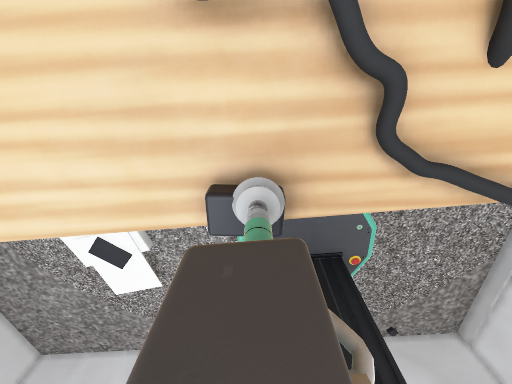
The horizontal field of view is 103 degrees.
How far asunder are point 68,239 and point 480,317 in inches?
96.16

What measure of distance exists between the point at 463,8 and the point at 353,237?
0.767 metres

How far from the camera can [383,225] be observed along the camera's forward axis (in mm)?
1077

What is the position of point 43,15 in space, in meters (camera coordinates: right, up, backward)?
(-0.146, 0.121, -0.141)

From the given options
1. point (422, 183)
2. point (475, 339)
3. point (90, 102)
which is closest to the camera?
point (90, 102)

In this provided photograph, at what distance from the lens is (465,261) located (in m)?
1.181

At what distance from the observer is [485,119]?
0.555 ft

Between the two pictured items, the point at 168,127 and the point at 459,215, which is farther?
the point at 459,215

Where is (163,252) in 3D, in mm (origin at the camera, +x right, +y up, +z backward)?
(-522, -342, -1161)

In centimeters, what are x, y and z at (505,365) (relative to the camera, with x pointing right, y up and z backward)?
(144.2, -100.3, -118.8)

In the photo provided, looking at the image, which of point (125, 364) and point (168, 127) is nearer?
point (168, 127)

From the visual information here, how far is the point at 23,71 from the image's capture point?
156mm

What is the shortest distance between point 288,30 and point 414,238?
4.361 ft

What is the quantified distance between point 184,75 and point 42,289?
1.856m

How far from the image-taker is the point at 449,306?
1.348m

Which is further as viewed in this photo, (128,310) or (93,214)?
(128,310)

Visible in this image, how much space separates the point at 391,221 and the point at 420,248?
276 millimetres

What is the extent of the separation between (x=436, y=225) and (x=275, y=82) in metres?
1.331

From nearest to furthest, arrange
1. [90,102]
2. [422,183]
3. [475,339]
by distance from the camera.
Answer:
[90,102]
[422,183]
[475,339]

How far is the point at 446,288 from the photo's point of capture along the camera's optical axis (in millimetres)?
1276

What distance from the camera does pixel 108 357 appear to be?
154.8 cm

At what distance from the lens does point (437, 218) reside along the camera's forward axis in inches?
41.61

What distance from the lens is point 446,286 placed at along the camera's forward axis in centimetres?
126.9
